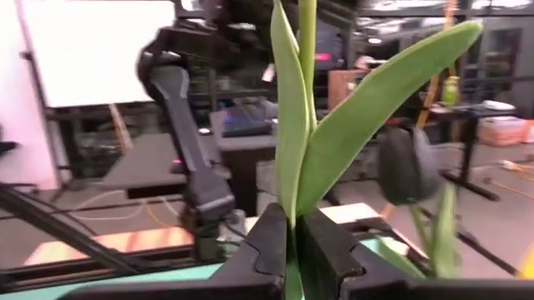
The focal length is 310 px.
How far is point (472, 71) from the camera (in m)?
3.808
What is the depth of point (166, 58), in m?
0.534
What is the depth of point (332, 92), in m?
2.331
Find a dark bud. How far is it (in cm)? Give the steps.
Pixel: (408, 170)
Opposite edges: (409, 129), (409, 203)
Apparent size = 203 - 129 = 74 px
Physical size ≈ 4.1 cm
Distance from the camera = focal length · physical size / apparent size = 310 · 4.1 / 74 = 17.2 cm
